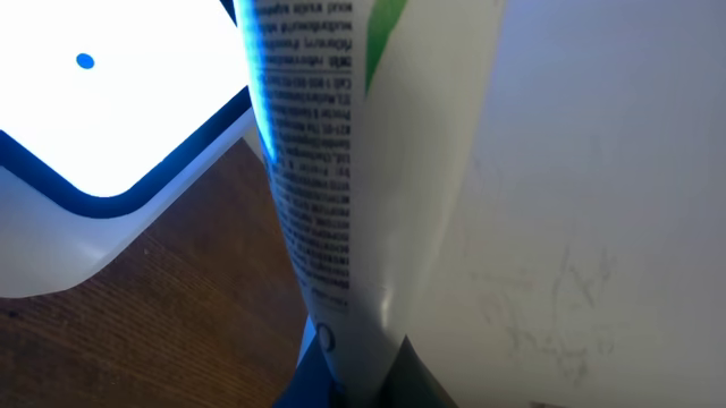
depth to the white scanner at (102, 113) (millimetres) = 107
the point at (115, 337) camera distance (millimetres) = 173
farthest of the point at (149, 73) and the point at (589, 390) = point at (589, 390)
the point at (515, 71)/the point at (190, 282) closer to camera = point at (515, 71)
range to the point at (570, 147) (millimetres) = 183
Euclidean distance the white scanner at (102, 113) to the point at (115, 337) (millimetres) = 119
